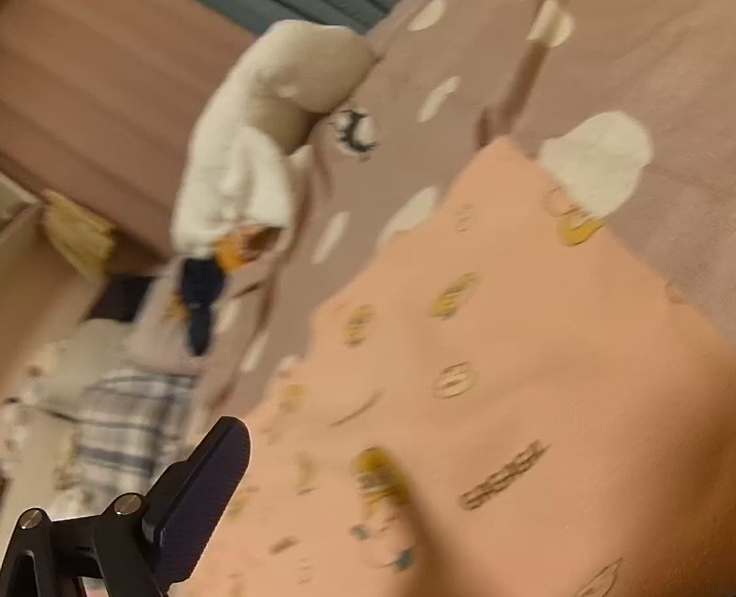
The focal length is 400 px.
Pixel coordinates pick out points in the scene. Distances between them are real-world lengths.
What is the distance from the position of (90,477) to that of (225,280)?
1.782ft

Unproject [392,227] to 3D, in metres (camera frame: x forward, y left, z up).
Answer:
(0.307, -0.019, 0.055)

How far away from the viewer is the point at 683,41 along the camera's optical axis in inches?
4.41

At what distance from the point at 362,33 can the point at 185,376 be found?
1093mm

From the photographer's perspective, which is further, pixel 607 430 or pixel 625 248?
pixel 625 248

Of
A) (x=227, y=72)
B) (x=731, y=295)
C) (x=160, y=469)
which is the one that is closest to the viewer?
(x=731, y=295)

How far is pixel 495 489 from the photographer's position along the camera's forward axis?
0.110 metres

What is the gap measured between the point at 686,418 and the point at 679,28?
18.4 centimetres

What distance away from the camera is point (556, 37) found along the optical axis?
212mm

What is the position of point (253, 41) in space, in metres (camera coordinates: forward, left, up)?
(1.061, 0.388, 0.821)

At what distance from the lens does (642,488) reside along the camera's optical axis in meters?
0.072

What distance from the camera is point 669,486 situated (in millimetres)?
66

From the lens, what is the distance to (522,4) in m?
0.306

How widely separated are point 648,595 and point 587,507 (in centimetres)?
3.1

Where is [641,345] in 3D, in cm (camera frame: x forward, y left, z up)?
(9.2, -7.5, -1.3)

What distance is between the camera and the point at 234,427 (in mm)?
104

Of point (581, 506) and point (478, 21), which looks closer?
point (581, 506)

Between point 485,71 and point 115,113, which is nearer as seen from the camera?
point 485,71

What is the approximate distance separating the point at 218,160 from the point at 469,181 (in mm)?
499

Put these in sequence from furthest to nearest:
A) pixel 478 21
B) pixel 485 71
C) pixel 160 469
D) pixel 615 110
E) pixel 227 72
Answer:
1. pixel 227 72
2. pixel 160 469
3. pixel 478 21
4. pixel 485 71
5. pixel 615 110

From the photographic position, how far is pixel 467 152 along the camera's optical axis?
0.256m

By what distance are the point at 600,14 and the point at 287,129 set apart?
476 millimetres

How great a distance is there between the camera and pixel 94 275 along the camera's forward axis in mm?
1438
